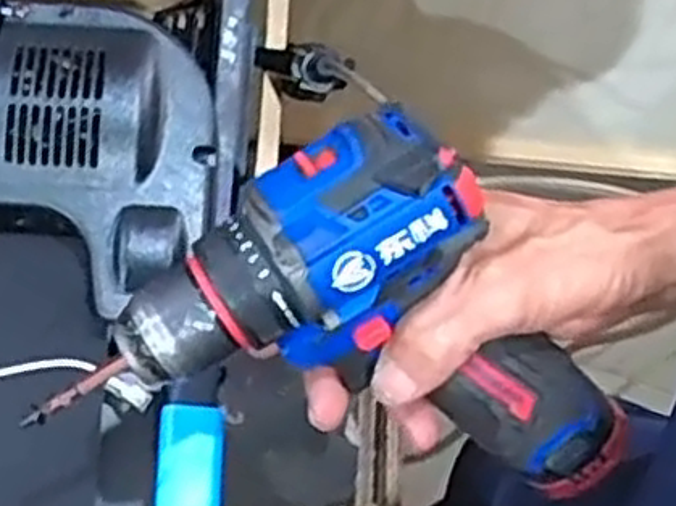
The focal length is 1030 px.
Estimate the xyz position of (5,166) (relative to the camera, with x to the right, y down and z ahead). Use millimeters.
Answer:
(-162, -42, 485)

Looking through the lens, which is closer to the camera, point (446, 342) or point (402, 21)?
point (446, 342)

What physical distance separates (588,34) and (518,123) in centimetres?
29.7

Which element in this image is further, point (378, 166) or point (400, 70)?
point (400, 70)

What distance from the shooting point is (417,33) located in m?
1.094

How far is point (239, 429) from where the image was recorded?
537 mm

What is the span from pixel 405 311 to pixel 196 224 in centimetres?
14.1

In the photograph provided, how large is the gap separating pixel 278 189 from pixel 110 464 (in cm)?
21.0

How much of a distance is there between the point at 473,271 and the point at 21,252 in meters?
0.237

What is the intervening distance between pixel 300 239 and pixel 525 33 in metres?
0.808

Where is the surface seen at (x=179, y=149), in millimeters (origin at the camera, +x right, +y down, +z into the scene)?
(-79, -52, 507)

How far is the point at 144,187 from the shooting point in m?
0.499

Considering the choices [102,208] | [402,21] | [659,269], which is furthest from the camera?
[402,21]

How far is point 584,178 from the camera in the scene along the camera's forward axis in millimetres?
1448

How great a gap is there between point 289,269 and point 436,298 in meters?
0.064

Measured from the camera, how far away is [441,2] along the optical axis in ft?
3.419

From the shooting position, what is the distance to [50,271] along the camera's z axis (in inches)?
19.89

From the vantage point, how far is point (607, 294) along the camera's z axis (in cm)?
41.2

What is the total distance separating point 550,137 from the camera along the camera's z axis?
142.7 cm

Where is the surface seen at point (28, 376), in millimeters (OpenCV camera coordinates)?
(-151, 61, 487)

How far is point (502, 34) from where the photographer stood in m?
1.109

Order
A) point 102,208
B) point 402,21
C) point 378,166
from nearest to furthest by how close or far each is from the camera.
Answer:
point 378,166
point 102,208
point 402,21
